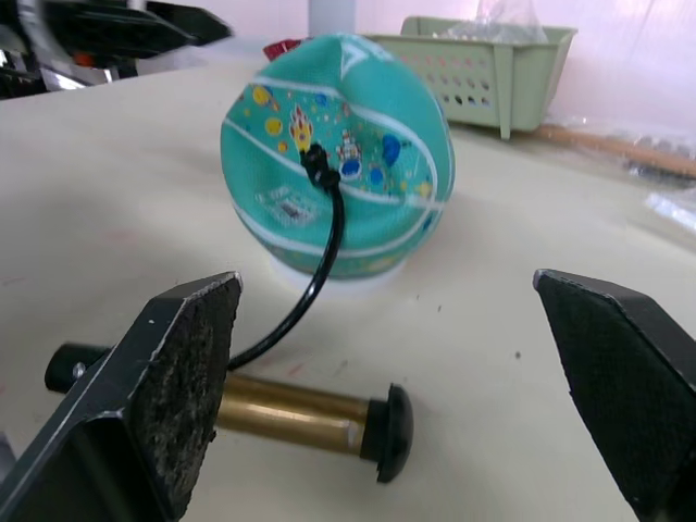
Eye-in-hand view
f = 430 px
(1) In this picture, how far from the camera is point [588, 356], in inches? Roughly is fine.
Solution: 3 in
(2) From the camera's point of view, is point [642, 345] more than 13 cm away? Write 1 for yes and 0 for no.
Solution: 0
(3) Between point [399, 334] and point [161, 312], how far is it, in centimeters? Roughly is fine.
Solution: 24 cm
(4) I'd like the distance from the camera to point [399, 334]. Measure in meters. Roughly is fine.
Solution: 0.29 m
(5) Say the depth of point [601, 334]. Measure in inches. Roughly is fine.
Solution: 3 in
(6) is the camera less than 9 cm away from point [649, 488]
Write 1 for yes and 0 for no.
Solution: 1
